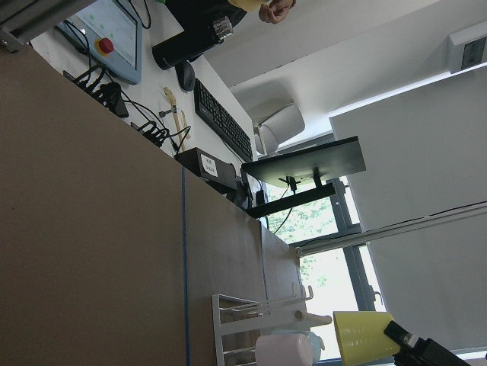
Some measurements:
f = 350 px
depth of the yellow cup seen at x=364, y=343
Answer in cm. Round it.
52cm.
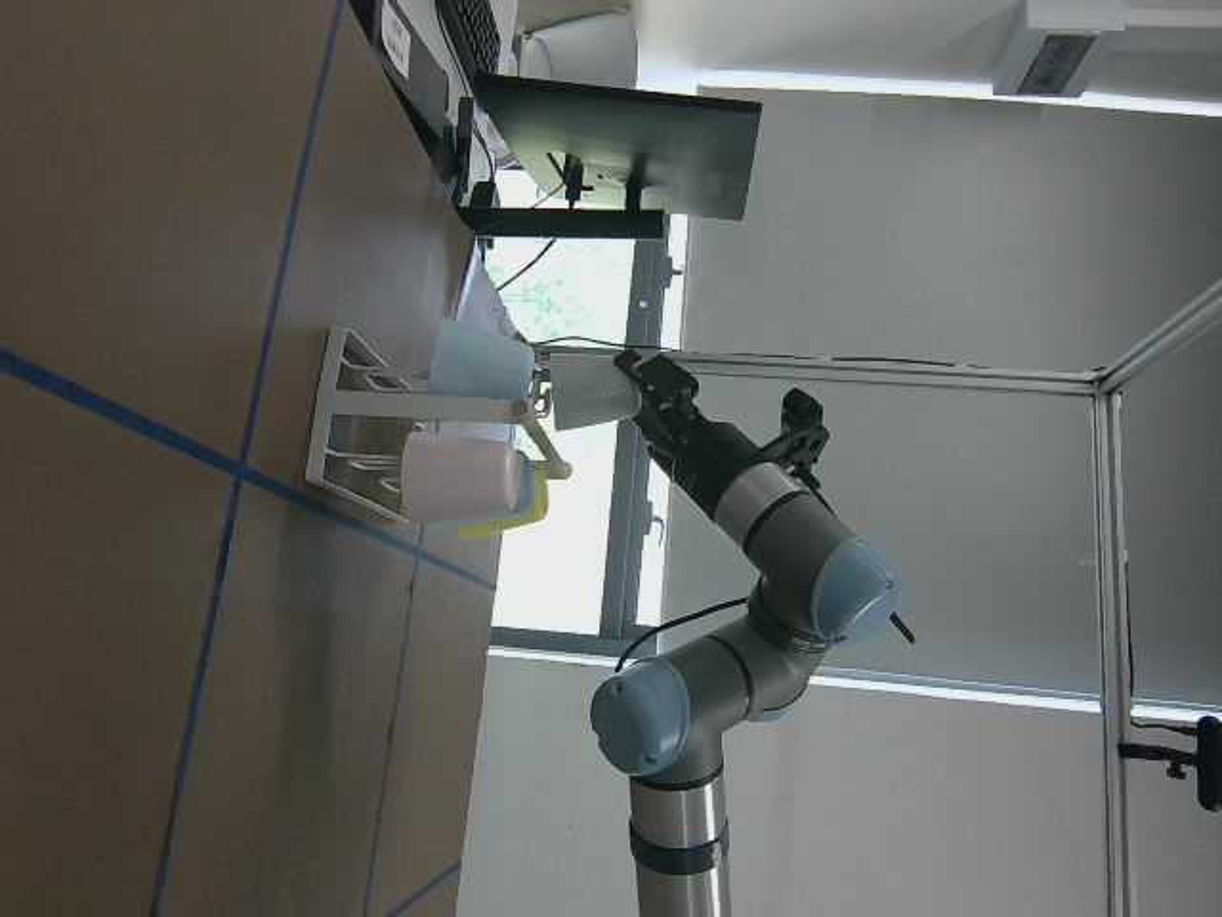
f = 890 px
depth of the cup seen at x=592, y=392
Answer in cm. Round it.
79cm.
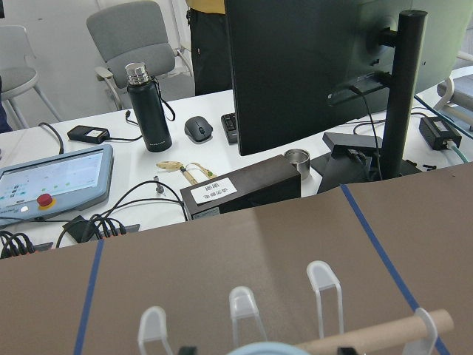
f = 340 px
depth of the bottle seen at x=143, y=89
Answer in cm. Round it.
81cm.
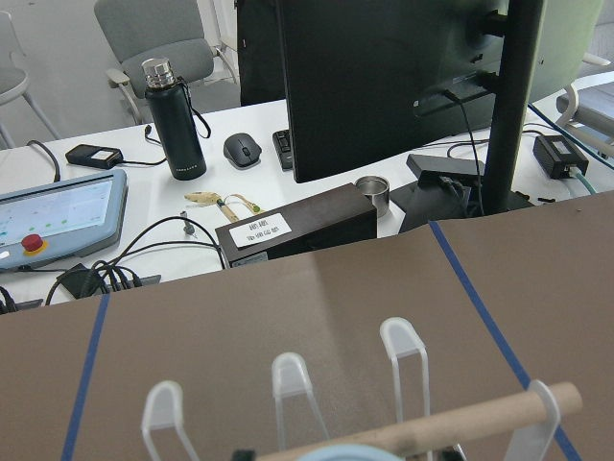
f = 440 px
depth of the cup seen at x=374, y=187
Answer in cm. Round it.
73cm.
